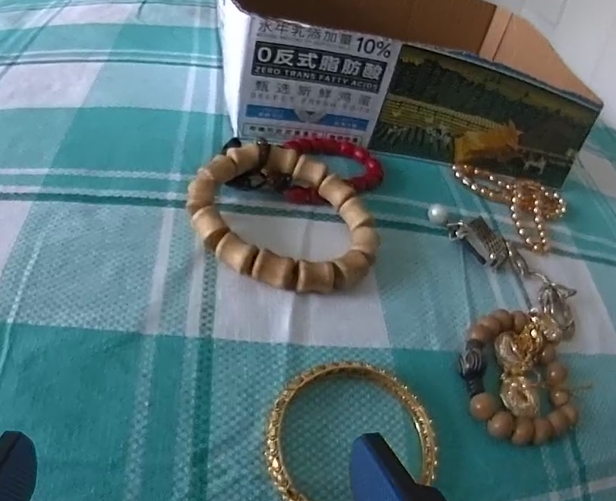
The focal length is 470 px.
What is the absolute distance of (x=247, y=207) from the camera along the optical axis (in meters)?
0.236

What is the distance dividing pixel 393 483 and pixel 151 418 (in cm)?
9.2

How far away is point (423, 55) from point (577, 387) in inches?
7.75

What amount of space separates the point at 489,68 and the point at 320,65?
0.109 meters

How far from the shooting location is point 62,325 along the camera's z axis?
0.162 meters

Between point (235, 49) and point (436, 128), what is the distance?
0.446ft

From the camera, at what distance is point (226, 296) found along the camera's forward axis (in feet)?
0.633

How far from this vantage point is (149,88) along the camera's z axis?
305 millimetres

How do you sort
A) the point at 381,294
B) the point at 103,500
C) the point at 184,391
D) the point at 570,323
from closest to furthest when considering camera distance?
1. the point at 103,500
2. the point at 184,391
3. the point at 381,294
4. the point at 570,323

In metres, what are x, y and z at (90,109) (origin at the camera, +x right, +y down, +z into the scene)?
(-0.136, -0.097, 0.274)

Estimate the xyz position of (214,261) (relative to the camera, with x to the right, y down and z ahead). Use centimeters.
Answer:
(-4.1, 0.5, 20.5)

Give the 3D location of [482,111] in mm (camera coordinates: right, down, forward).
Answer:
(120, -93, 291)

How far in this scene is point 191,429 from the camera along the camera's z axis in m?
0.148

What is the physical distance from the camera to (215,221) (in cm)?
20.1

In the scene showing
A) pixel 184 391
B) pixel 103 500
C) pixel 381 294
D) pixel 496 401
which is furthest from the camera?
pixel 381 294

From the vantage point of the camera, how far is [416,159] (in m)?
0.315

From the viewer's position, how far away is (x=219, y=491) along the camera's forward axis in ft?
0.445

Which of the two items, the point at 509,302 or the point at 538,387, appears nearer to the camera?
the point at 538,387

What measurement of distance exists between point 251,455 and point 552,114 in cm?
30.2

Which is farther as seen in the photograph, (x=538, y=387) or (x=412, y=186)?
(x=412, y=186)

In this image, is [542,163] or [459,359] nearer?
[459,359]

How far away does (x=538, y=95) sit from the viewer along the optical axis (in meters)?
0.284

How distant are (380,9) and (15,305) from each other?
0.414 m
